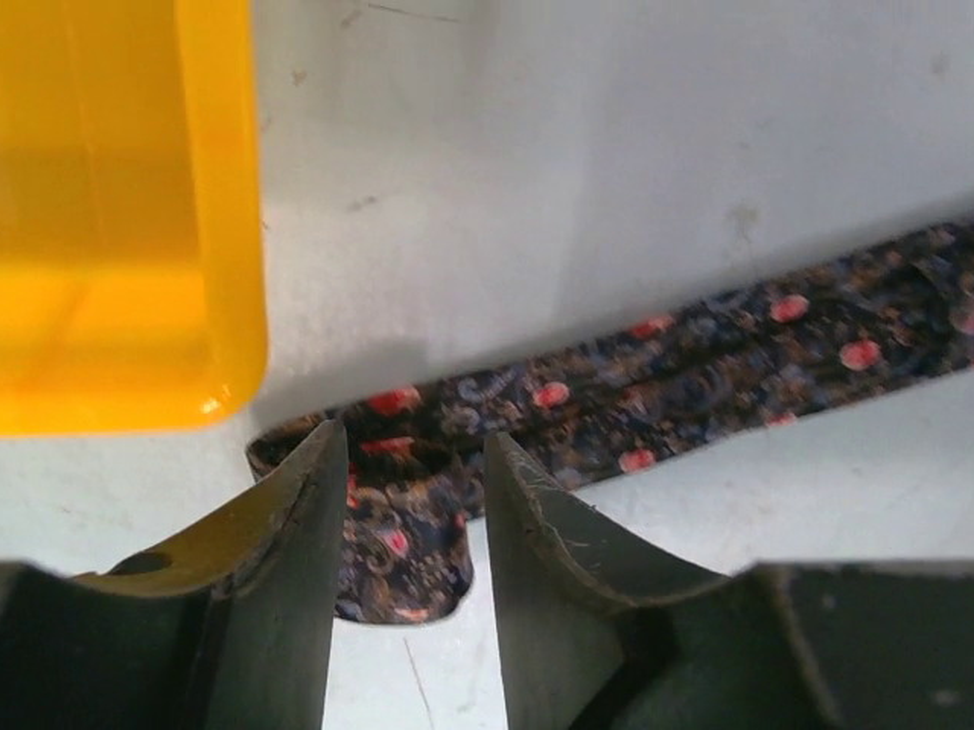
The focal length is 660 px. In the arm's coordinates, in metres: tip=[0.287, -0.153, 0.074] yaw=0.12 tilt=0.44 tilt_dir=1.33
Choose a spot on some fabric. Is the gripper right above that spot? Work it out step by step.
Fabric: at (930, 304)
Going straight down, the gripper lands at: (378, 325)
Gap right in the image ≈ 0.193 m
Gap up in the image ≈ -0.001 m
Image right, in the arm's axes = (cos(yaw), sin(yaw)) = (cos(0.12), sin(0.12)) = (0.993, 0.120)
Image up, in the arm's axes = (-sin(yaw), cos(yaw)) = (-0.120, 0.993)
Move = gap right * image right + gap up * image up = 0.193 * (0.993, 0.120) + (-0.001) * (-0.120, 0.993) = (0.192, 0.022) m
New position = tip + move = (0.287, -0.153) + (0.192, 0.022) = (0.479, -0.131) m
Length of the move = sqrt(0.192^2 + 0.022^2) = 0.193 m
Lined up (within 0.02 m)? 0.193 >= 0.02, so no
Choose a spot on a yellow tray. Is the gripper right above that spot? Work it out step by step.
Yellow tray: at (20, 292)
Going straight down, the gripper lands at: (378, 325)
Gap right in the image ≈ -0.097 m
Gap up in the image ≈ 0.022 m
Image right, in the arm's axes = (cos(yaw), sin(yaw)) = (cos(0.12), sin(0.12)) = (0.993, 0.120)
Image up, in the arm's axes = (-sin(yaw), cos(yaw)) = (-0.120, 0.993)
Move = gap right * image right + gap up * image up = -0.097 * (0.993, 0.120) + 0.022 * (-0.120, 0.993) = (-0.099, 0.010) m
New position = tip + move = (0.287, -0.153) + (-0.099, 0.010) = (0.188, -0.143) m
Length of the move = sqrt((-0.099)^2 + 0.010^2) = 0.100 m
Lined up (within 0.02 m)? 0.100 >= 0.02, so no
